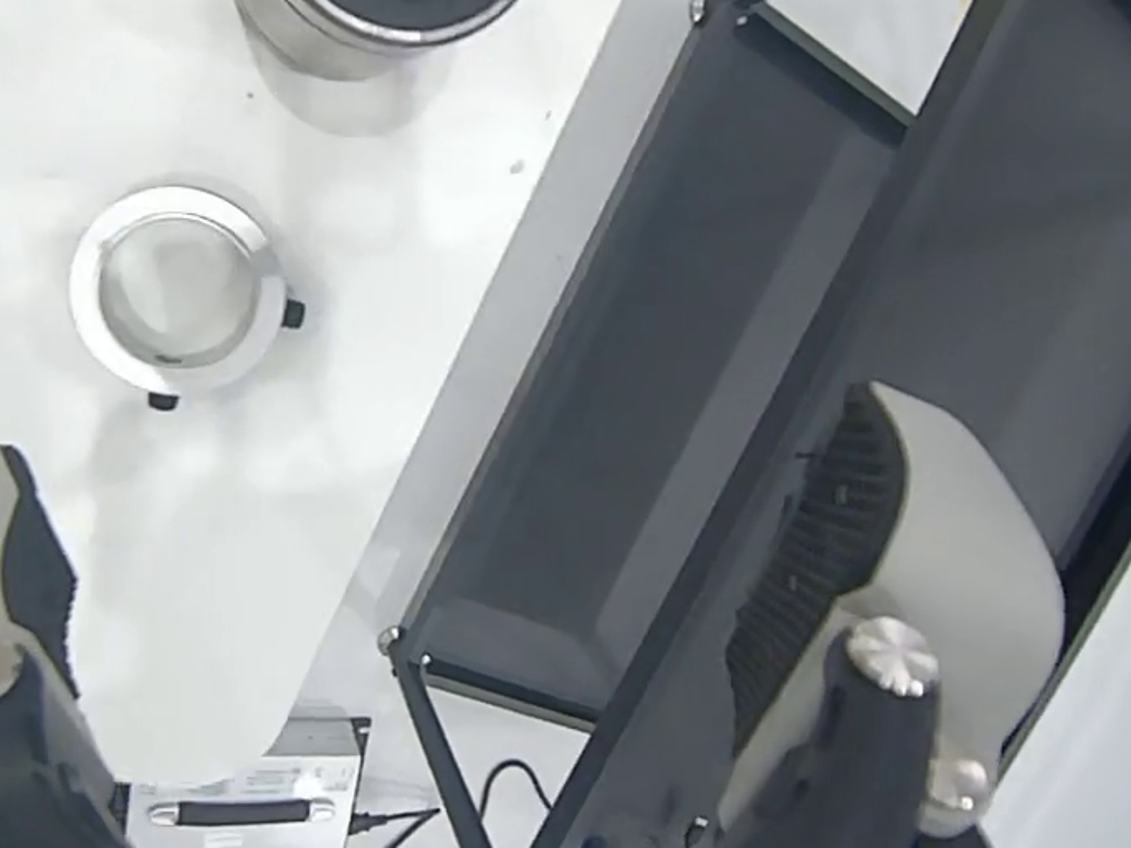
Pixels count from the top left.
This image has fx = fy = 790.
Prompt: Quick check: width of the round silver metal flange at (189,356) (mm)?
Response: 50

Prompt: Estimate the camera's range to the round silver metal flange at (189,356). (Unit: mm)
Response: 201

